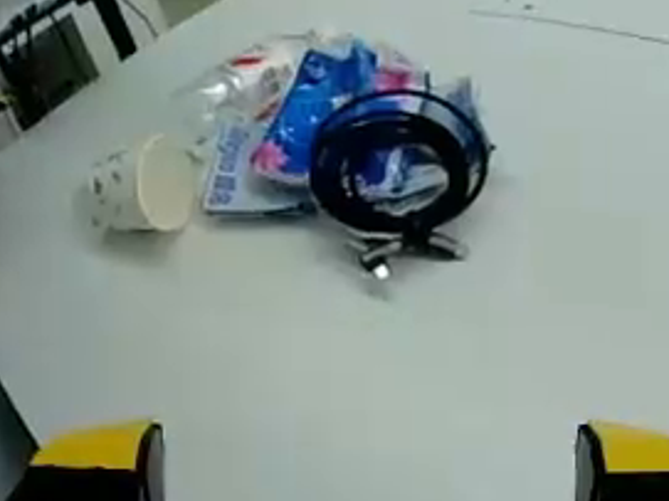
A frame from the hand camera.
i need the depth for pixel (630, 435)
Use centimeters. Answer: Somewhere near 9.1 centimeters.
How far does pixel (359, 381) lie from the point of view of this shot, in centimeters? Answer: About 25.7 centimeters from the camera.
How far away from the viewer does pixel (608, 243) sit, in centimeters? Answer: Around 27.1 centimeters.
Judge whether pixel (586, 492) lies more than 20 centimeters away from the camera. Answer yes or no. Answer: No
